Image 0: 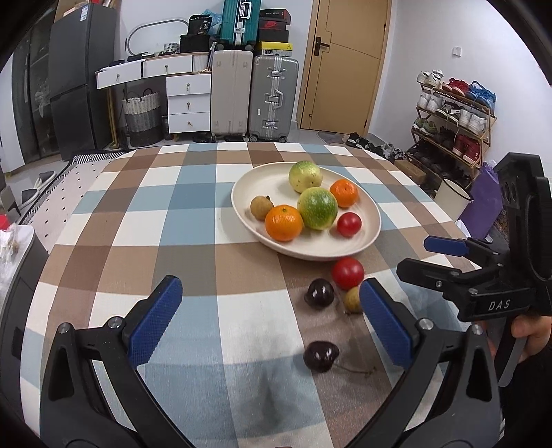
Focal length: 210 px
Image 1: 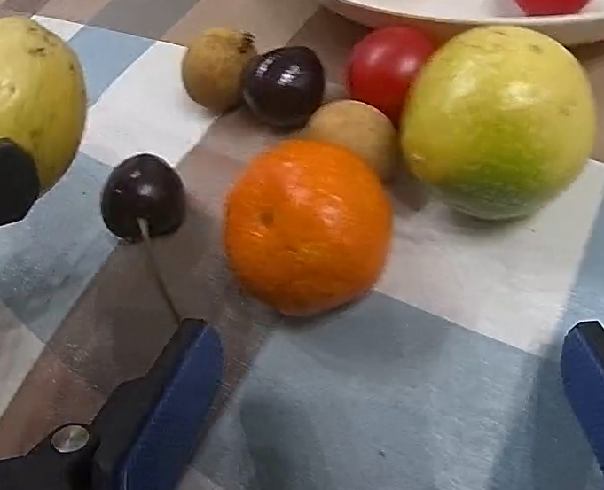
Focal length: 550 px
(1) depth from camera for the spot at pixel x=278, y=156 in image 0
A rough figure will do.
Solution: 480 millimetres.
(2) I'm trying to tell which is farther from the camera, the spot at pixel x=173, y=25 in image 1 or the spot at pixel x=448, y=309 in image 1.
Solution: The spot at pixel x=173, y=25 in image 1.
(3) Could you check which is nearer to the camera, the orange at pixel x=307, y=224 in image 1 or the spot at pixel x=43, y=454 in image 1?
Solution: The spot at pixel x=43, y=454 in image 1.
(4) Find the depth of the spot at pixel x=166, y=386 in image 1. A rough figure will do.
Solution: 90 millimetres.
